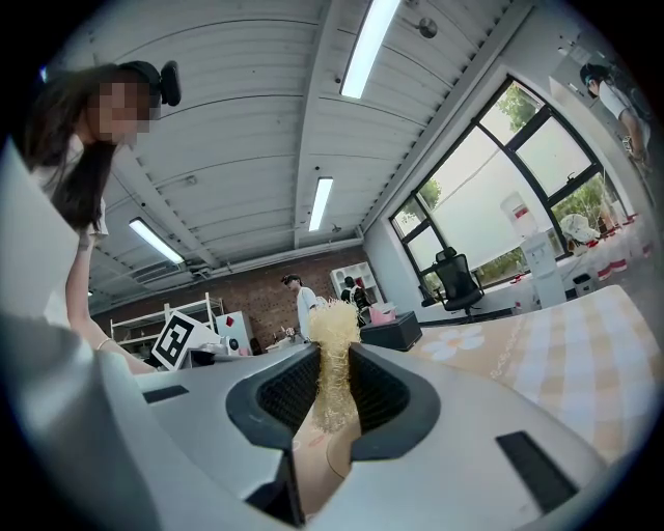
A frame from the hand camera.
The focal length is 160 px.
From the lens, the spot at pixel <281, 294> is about 3.6 m away.
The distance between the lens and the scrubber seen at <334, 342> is 0.1 m.
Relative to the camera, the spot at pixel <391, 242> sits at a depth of 3.5 m.
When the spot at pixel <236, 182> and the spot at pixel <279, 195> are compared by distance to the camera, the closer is the spot at pixel <236, 182>.
